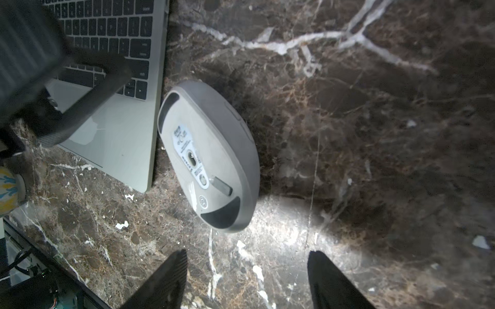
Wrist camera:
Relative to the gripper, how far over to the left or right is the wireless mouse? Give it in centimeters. Left by 2.5 cm
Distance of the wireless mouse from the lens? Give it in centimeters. 10.1 cm
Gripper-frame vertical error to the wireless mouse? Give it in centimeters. Up by 5.6 cm
